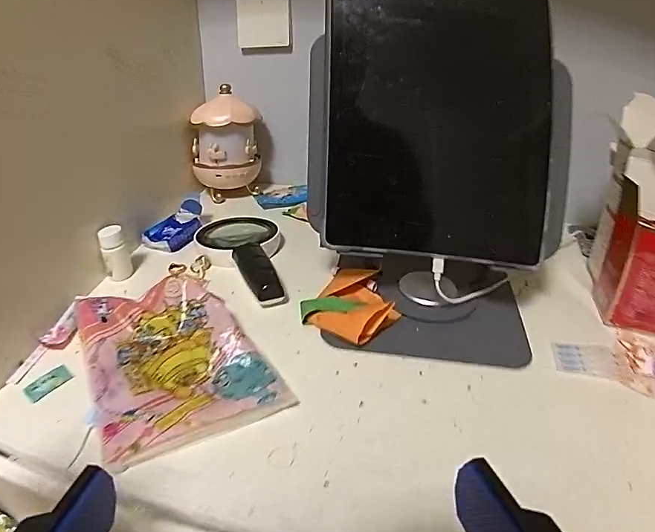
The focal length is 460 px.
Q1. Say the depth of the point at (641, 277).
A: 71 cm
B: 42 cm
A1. B

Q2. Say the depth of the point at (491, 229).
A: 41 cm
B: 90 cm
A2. A

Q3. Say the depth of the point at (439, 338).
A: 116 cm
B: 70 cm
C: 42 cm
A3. C

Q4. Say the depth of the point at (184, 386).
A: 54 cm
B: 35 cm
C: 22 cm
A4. B

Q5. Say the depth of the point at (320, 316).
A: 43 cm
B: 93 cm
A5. A

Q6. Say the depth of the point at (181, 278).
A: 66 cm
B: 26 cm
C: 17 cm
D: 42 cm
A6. D

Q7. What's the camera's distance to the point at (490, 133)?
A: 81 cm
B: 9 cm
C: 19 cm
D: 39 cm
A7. D

